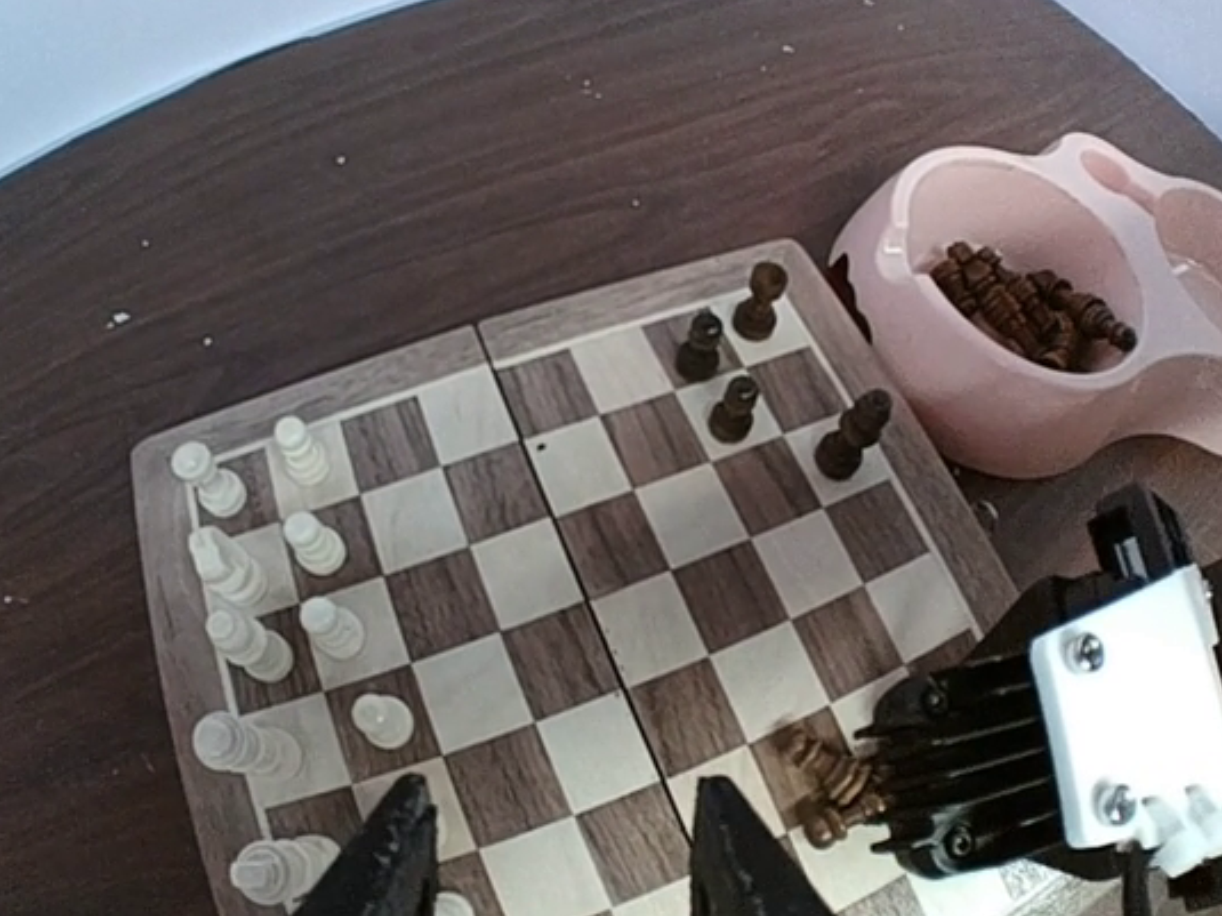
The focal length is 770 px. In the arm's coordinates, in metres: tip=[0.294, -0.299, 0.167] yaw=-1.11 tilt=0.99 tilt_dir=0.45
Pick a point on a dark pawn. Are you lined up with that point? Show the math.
Dark pawn: at (732, 419)
Where the gripper would land if lowered vertically: (558, 831)
Offset right in the picture ≈ 0.060 m
Offset up in the picture ≈ 0.131 m
Picture right, in the arm's axes = (cos(yaw), sin(yaw)) = (cos(-1.11), sin(-1.11)) = (0.445, -0.896)
Picture up, in the arm's axes = (-sin(yaw), cos(yaw)) = (0.896, 0.445)
Move = offset right * picture right + offset up * picture up = 0.060 * (0.445, -0.896) + 0.131 * (0.896, 0.445) = (0.144, 0.005) m
Goal = tip + move = (0.294, -0.299) + (0.144, 0.005) = (0.438, -0.294) m
Length of the move = sqrt(0.144^2 + 0.005^2) = 0.144 m
Lined up (within 0.02 m)? 0.144 >= 0.02, so no
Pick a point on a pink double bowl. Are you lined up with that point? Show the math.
Pink double bowl: at (1147, 240)
Where the gripper would land if lowered vertically: (558, 831)
Offset right in the picture ≈ 0.286 m
Offset up in the picture ≈ 0.222 m
Picture right, in the arm's axes = (cos(yaw), sin(yaw)) = (cos(-1.11), sin(-1.11)) = (0.445, -0.896)
Picture up, in the arm's axes = (-sin(yaw), cos(yaw)) = (0.896, 0.445)
Move = offset right * picture right + offset up * picture up = 0.286 * (0.445, -0.896) + 0.222 * (0.896, 0.445) = (0.326, -0.157) m
Goal = tip + move = (0.294, -0.299) + (0.326, -0.157) = (0.620, -0.456) m
Length of the move = sqrt(0.326^2 + (-0.157)^2) = 0.362 m
Lined up (within 0.02 m)? 0.362 >= 0.02, so no
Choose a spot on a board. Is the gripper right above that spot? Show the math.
Board: at (611, 601)
Where the gripper would land if lowered vertically: (558, 831)
Offset right in the picture ≈ 0.017 m
Offset up in the picture ≈ 0.072 m
Picture right, in the arm's axes = (cos(yaw), sin(yaw)) = (cos(-1.11), sin(-1.11)) = (0.445, -0.896)
Picture up, in the arm's axes = (-sin(yaw), cos(yaw)) = (0.896, 0.445)
Move = offset right * picture right + offset up * picture up = 0.017 * (0.445, -0.896) + 0.072 * (0.896, 0.445) = (0.072, 0.017) m
Goal = tip + move = (0.294, -0.299) + (0.072, 0.017) = (0.366, -0.282) m
Length of the move = sqrt(0.072^2 + 0.017^2) = 0.074 m
Lined up (within 0.02 m)? 0.074 >= 0.02, so no
